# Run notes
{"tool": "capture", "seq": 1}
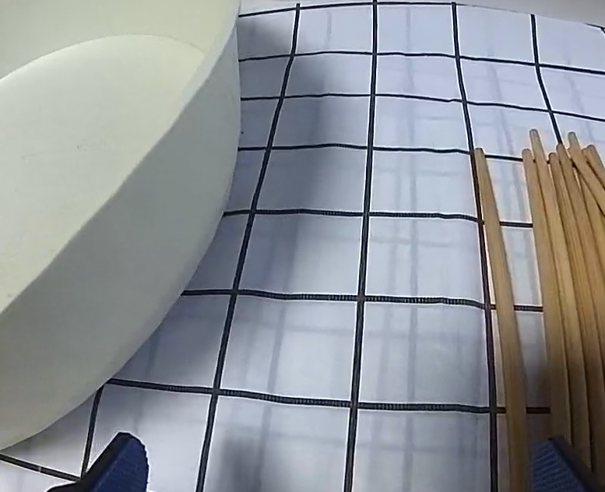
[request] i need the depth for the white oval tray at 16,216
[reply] 190 mm
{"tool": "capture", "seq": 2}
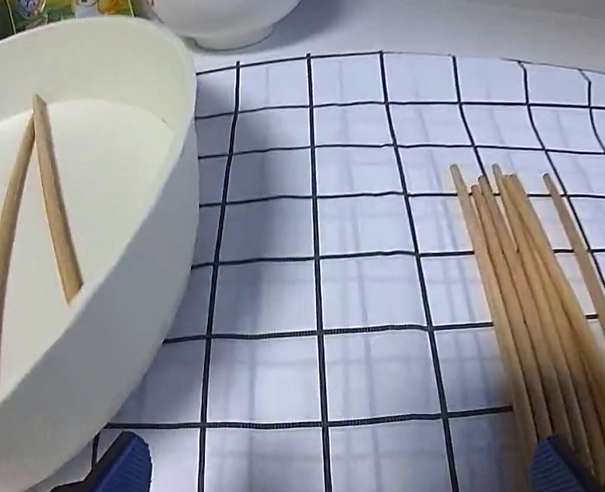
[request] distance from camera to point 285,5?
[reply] 327 mm
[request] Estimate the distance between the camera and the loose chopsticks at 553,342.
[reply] 180 mm
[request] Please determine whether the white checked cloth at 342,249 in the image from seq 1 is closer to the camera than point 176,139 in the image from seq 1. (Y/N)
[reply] N
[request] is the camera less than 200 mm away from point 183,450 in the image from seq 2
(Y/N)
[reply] Y
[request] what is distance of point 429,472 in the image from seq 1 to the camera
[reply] 132 mm
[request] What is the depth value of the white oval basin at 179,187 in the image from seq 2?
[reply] 156 mm
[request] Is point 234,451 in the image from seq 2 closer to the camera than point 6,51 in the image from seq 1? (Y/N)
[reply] Y
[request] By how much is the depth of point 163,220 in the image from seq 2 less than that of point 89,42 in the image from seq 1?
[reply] 128 mm
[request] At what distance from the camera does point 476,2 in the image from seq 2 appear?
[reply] 411 mm
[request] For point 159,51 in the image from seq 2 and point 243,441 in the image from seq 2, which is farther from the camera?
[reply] point 159,51 in the image from seq 2
